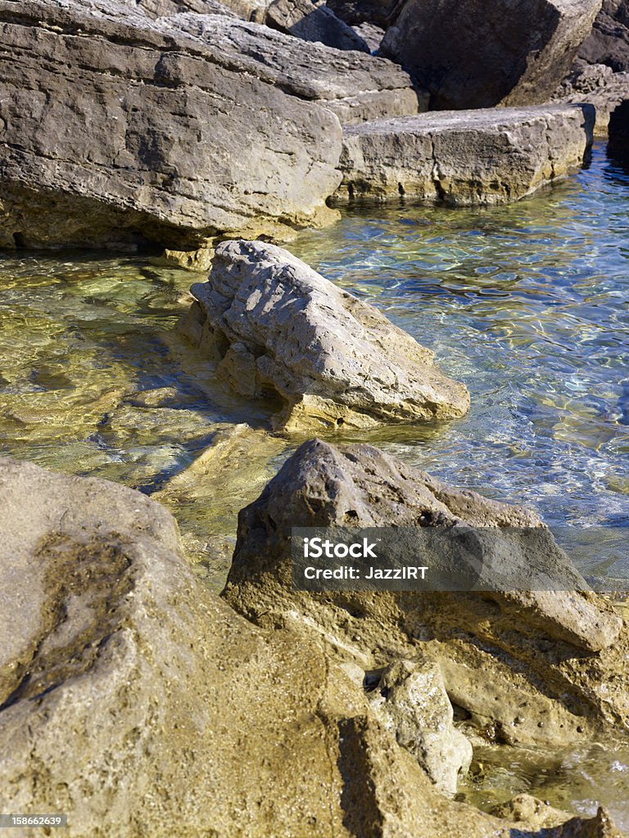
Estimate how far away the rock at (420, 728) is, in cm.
227.1
